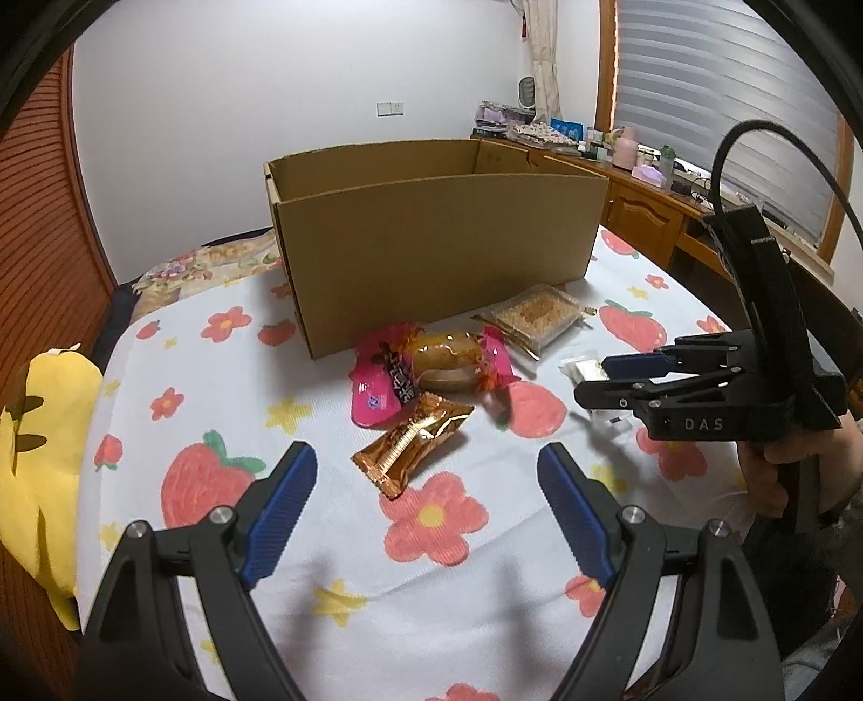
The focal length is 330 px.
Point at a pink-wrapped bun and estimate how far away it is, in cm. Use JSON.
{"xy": [432, 359], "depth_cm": 20.1}
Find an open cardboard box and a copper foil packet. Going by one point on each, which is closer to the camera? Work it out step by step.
Open cardboard box: pixel (432, 238), depth ~ 21.9 cm
Copper foil packet: pixel (413, 442), depth ~ 17.6 cm
Compare the depths: 17.6 < 21.9
Closer to the camera: copper foil packet
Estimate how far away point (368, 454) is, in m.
0.183
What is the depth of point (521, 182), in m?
0.219
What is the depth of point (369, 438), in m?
0.194
